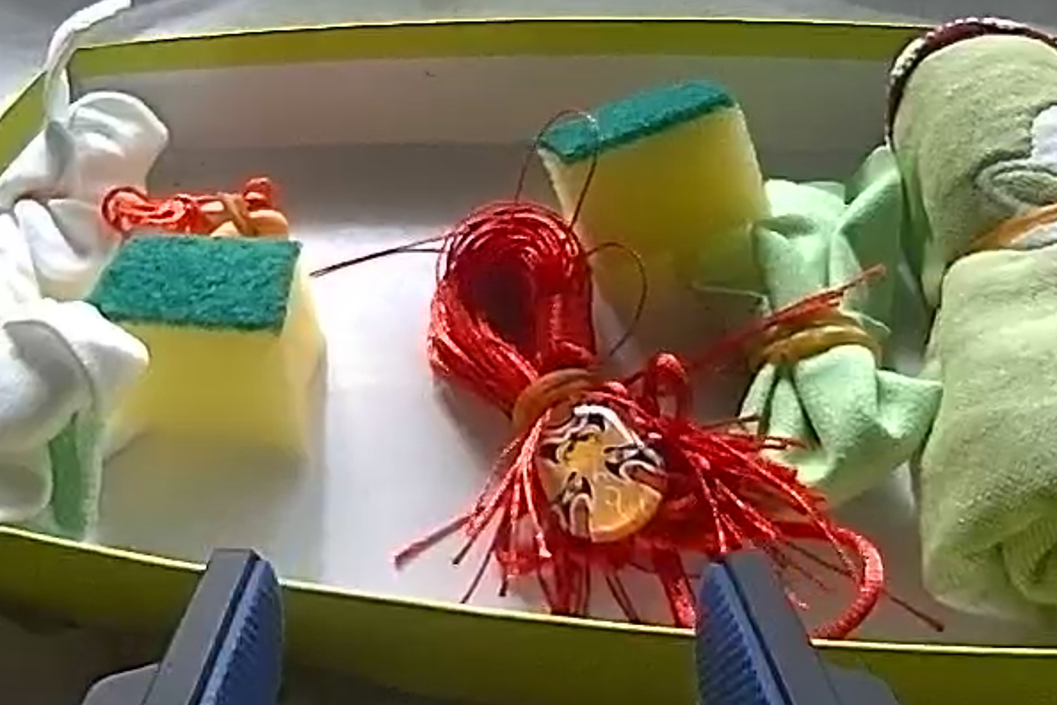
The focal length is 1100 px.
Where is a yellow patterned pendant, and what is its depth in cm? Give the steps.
Position in the image: (598, 470)
Endpoints: (549, 502), (644, 443)
Span in pixels = √((644 - 549)² + (502 - 443)²) = 112 px
True span ≈ 1.8 cm
Depth = focal length · true span / span in pixels = 1100 · 1.8 / 112 = 17.7 cm
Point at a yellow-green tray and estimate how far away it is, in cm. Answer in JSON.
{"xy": [1004, 695], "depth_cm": 12.8}
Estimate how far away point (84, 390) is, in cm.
17.2
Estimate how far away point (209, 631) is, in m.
0.103
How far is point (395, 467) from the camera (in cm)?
19.9
